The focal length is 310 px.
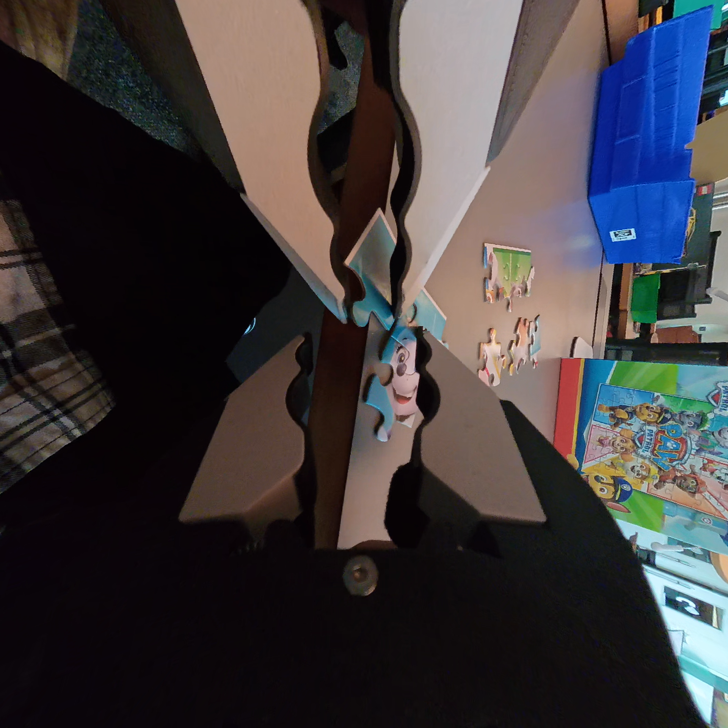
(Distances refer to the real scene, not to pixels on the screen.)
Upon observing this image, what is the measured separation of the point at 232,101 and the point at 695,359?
1670mm

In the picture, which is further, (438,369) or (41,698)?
(438,369)

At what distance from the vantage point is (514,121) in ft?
0.25

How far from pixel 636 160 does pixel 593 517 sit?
514 mm

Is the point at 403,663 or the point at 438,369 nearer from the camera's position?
the point at 403,663

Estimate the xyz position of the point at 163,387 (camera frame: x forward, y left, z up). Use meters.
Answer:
(0.204, 0.134, -0.016)

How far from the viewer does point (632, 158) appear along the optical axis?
0.38 meters

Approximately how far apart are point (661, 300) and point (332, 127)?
8.001 feet

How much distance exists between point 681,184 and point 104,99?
38.05 inches

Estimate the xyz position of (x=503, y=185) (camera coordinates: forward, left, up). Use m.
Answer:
(0.221, -0.101, 0.129)

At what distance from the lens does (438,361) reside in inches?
4.31

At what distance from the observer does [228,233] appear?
25.0 centimetres

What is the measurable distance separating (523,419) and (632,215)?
0.55 metres

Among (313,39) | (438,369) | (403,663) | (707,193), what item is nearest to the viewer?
(403,663)

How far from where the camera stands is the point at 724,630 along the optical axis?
473.2cm

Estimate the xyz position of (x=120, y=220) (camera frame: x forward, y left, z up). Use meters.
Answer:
(0.178, 0.142, 0.084)

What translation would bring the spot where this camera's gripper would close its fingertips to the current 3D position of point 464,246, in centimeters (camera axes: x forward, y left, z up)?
(3.4, -6.1, 5.7)

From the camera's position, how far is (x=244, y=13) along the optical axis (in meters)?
0.06

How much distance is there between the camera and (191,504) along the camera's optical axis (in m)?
0.06

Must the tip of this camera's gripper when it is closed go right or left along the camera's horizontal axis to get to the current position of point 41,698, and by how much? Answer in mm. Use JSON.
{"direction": "left", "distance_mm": 44}

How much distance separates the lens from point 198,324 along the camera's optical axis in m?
0.23

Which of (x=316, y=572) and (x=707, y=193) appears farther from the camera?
(x=707, y=193)

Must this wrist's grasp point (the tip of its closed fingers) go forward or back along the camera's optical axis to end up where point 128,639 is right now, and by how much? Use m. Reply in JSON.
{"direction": "back", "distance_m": 0.110}

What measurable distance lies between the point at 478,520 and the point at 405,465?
0.316 feet

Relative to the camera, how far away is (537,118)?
10.24 inches

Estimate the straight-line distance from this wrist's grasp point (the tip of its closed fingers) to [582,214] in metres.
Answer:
0.44

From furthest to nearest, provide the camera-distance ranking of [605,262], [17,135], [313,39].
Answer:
[605,262] → [17,135] → [313,39]
